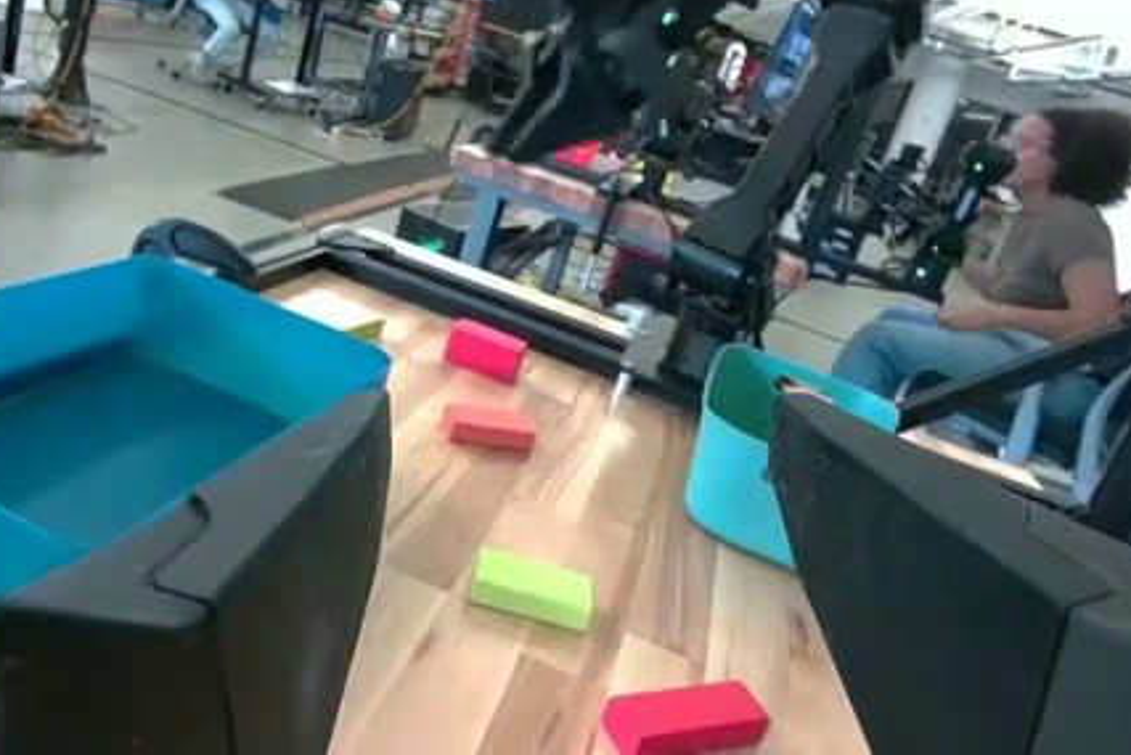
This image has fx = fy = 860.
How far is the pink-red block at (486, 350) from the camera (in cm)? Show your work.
True span: about 6.3 cm
Opposite edges: (448, 337), (521, 363)
Apparent span = sqrt((521 - 448)^2 + (363 - 337)^2) = 77 px
Depth = focal length * true span / apparent span = 860 * 6.3 / 77 = 70.4 cm
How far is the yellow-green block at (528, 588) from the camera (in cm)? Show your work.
True span: about 6.0 cm
Opposite edges: (476, 575), (592, 604)
Apparent span = sqrt((592 - 476)^2 + (604 - 575)^2) = 120 px
Depth = focal length * true span / apparent span = 860 * 6.0 / 120 = 43.0 cm
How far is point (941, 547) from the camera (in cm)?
7.3
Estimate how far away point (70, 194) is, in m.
3.44
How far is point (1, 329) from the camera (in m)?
0.45
